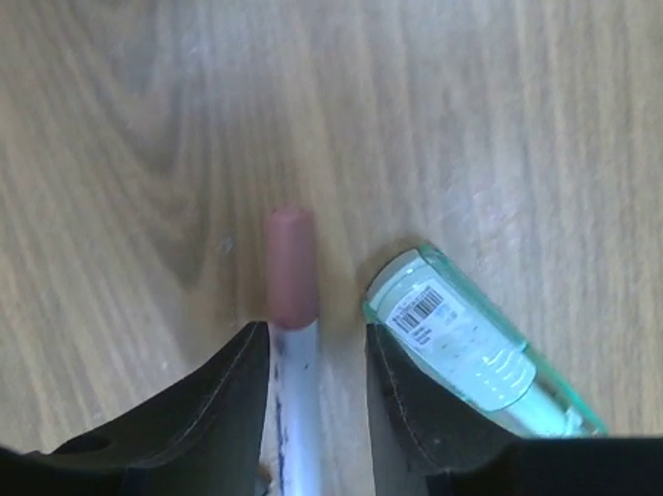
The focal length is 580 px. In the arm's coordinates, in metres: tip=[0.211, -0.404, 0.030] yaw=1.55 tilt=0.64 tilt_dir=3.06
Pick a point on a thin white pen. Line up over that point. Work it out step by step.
Thin white pen: pixel (293, 462)
Where the gripper would land: (316, 326)
Error right in the image ≈ -0.007 m
Error up in the image ≈ -0.040 m
Image right, in the arm's axes = (cos(yaw), sin(yaw)) = (cos(1.55), sin(1.55)) = (0.021, 1.000)
Image up, in the arm's axes = (-sin(yaw), cos(yaw)) = (-1.000, 0.021)
Move = error right × image right + error up × image up = -0.007 × (0.021, 1.000) + (-0.040) × (-1.000, 0.021) = (0.040, -0.008) m
Goal = tip + move = (0.211, -0.404) + (0.040, -0.008) = (0.251, -0.412) m
Length of the move = √(0.040² + (-0.008)²) = 0.041 m
Lined up to begin with (within 0.02 m)? 0.041 ≥ 0.02, so no
